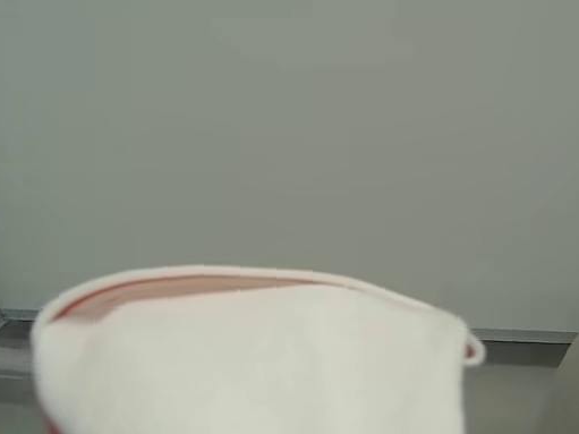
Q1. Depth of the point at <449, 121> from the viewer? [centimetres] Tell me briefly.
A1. The camera is 63.7 cm from the point at <449, 121>.

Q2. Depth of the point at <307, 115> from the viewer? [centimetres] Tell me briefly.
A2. The camera is 66.4 cm from the point at <307, 115>.

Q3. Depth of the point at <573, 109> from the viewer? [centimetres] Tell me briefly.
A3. The camera is 60.6 cm from the point at <573, 109>.

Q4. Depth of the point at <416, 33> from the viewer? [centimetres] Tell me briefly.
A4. The camera is 60.4 cm from the point at <416, 33>.

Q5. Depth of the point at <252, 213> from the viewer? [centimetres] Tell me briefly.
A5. The camera is 73.6 cm from the point at <252, 213>.

